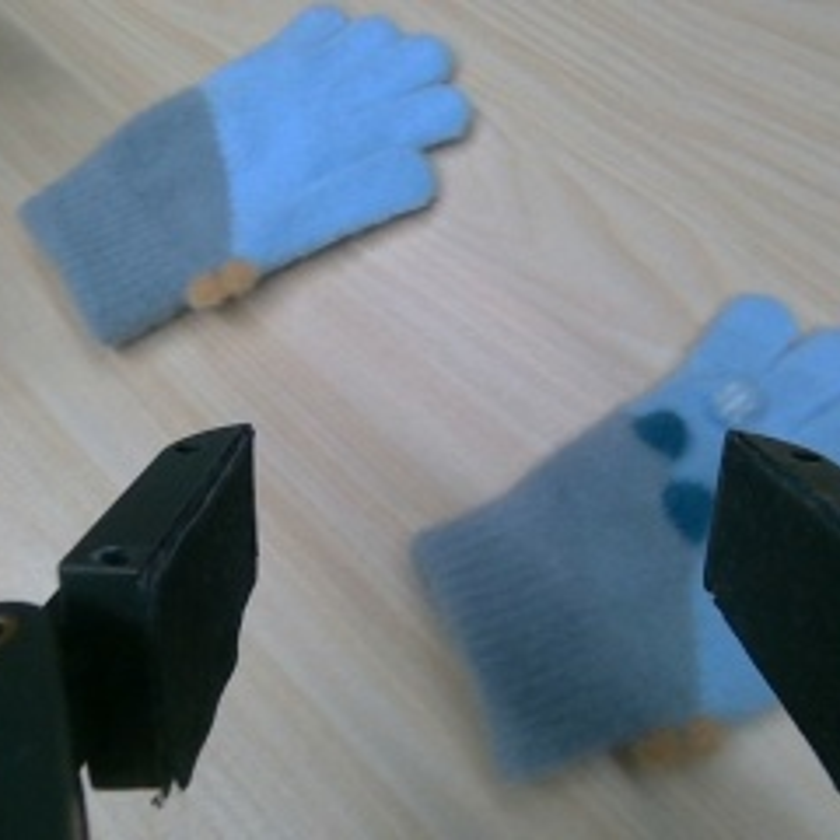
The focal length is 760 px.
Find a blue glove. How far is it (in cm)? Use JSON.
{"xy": [271, 162], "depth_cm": 22.2}
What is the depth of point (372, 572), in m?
0.184
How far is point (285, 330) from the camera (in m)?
0.212
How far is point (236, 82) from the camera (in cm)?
23.2
